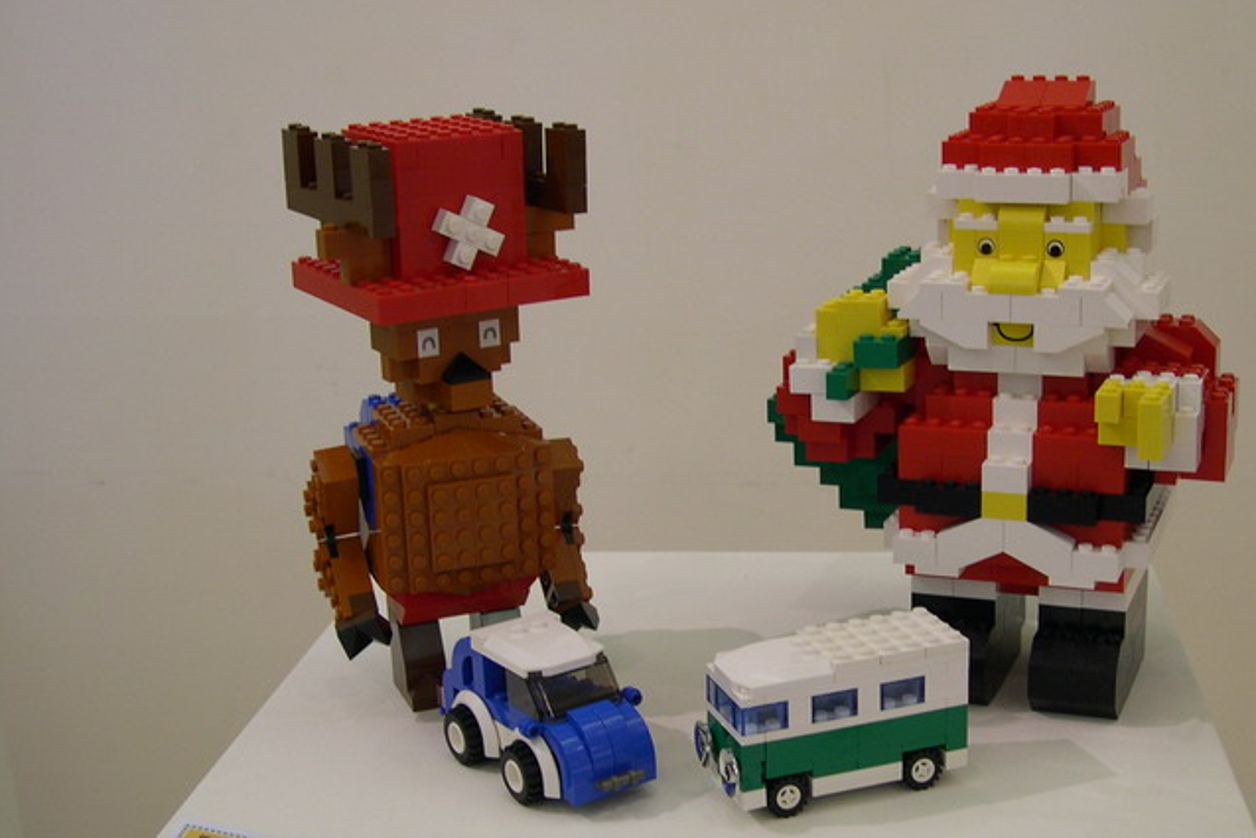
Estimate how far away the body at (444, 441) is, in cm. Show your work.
Opposite edges: (395, 120), (433, 709)
Actual span ≈ 21.9 cm
Apparent span = √((433 − 395)² + (709 − 120)²) = 590 px
Focal length ≈ 1730 px
Distance from the camera = focal length × actual span ÷ apparent span = 1730 × 21.9 ÷ 590 = 64.2 cm
